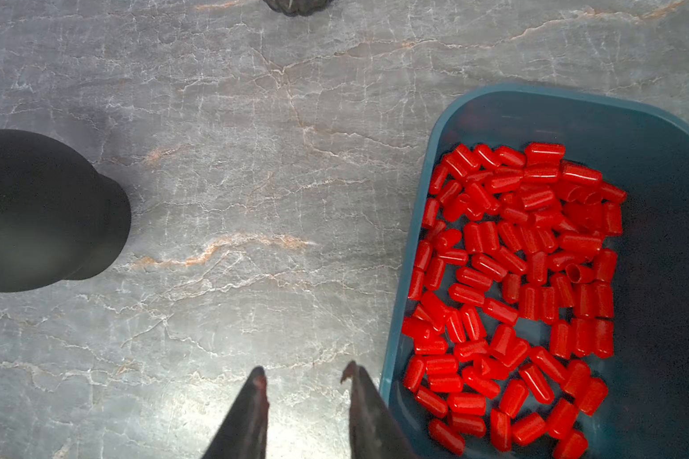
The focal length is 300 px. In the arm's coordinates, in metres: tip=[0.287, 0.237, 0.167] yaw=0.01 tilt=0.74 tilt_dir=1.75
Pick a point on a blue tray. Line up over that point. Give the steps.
Blue tray: pixel (656, 433)
Going straight down, the gripper lands at: (335, 336)
Offset right in the picture ~ 0.186 m
Offset up in the picture ~ -0.043 m
Picture right, in the arm's axes = (cos(yaw), sin(yaw)) = (cos(0.01), sin(0.01)) = (1.000, 0.010)
Picture up, in the arm's axes = (-sin(yaw), cos(yaw)) = (-0.010, 1.000)
Move = offset right * picture right + offset up * picture up = 0.186 * (1.000, 0.010) + (-0.043) * (-0.010, 1.000) = (0.186, -0.041) m
Goal = tip + move = (0.287, 0.237) + (0.186, -0.041) = (0.473, 0.196) m
Length of the move = sqrt(0.186**2 + (-0.041)**2) = 0.190 m
Lined up before moving (within 0.02 m)? 0.190 >= 0.02, so no
